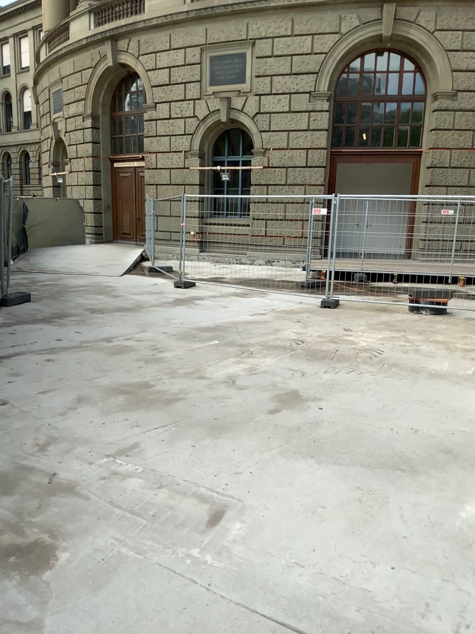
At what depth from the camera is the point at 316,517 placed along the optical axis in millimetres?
2574

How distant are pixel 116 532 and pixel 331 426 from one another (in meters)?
1.86

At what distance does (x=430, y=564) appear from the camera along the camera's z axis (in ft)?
7.41

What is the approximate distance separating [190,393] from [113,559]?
2.19 metres

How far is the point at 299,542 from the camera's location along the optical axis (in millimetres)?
2363

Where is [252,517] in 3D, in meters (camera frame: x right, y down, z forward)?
(0.07, 0.98, 2.54)

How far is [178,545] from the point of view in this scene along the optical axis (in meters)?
2.30

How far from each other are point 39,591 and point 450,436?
282cm

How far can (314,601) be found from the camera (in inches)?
78.8

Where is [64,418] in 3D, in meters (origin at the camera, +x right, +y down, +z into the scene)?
(-1.23, 0.73, 3.72)

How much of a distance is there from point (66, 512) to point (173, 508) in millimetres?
508

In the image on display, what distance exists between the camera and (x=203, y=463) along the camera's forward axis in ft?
10.2

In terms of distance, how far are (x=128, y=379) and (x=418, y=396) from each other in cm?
253

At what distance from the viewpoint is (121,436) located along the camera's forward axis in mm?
3453

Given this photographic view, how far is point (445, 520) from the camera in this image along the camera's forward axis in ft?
8.57

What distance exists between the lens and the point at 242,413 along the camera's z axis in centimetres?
395

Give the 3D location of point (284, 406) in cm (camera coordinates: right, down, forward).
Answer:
(36, 72, 414)
